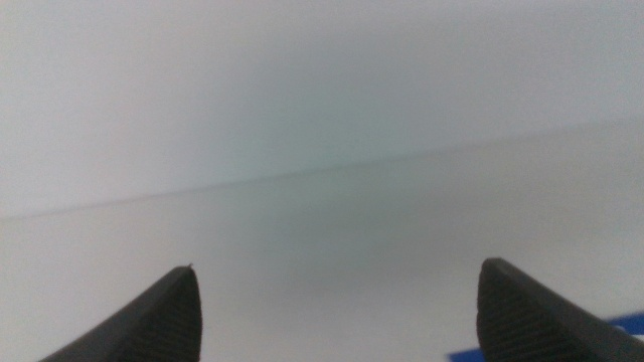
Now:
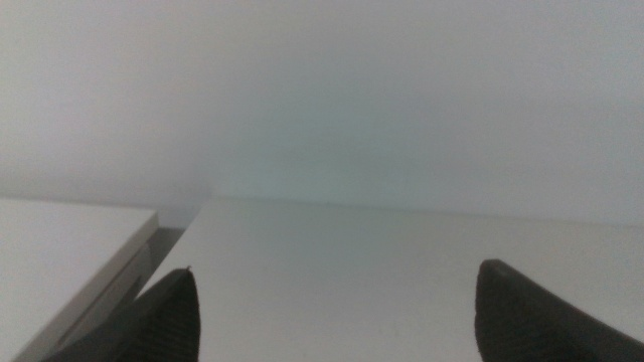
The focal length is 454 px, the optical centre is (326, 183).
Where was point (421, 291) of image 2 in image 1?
[273, 313]
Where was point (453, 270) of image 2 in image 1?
[307, 270]
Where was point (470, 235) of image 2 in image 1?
[324, 210]
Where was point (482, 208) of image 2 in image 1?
[335, 168]
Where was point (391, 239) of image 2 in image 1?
[239, 239]
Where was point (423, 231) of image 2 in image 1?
[274, 217]
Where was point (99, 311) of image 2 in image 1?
out of view
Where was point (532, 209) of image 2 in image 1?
[385, 158]
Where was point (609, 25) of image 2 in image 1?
out of view
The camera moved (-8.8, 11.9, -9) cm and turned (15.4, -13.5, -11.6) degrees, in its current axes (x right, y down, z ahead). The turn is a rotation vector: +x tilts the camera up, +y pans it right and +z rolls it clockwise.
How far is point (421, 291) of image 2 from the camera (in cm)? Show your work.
Same point in image 1: (273, 313)
Lens distortion: small
With the camera's turn undone = (273, 313) rotated by (-15.4, 13.5, 11.6) degrees = (339, 454)
Parallax in y = 454 - 291 = 163 px
Pixels from centre = 454 - 183 = 271 px
Depth = (focal length * move down - pixels from centre * move ahead) / parallax = (454 * 11.9 - 271 * (-9)) / 163 = (5402.6 - (-2439)) / 163 = 7841.6 / 163 = 48.1 cm
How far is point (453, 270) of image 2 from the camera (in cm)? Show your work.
Same point in image 1: (307, 270)
Lens distortion: small
With the camera's turn undone = (307, 270) rotated by (-15.4, 13.5, 11.6) degrees = (386, 414)
Parallax in y = 414 - 270 = 144 px
Pixels from centre = 414 - 183 = 231 px
Depth = (focal length * move down - pixels from centre * move ahead) / parallax = (454 * 11.9 - 231 * (-9)) / 144 = (5402.6 - (-2079)) / 144 = 7481.6 / 144 = 52.0 cm
